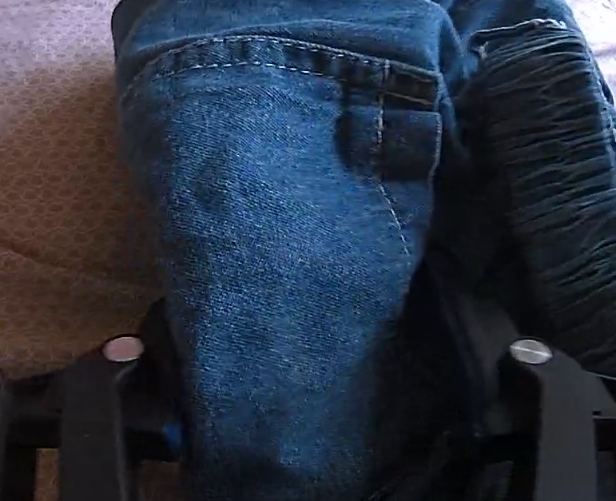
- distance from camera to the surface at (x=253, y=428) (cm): 7.5
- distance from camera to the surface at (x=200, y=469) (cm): 7.5
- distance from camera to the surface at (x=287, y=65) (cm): 9.0
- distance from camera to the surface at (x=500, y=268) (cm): 10.2
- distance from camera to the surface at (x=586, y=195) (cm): 9.6
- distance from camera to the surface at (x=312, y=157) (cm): 8.9
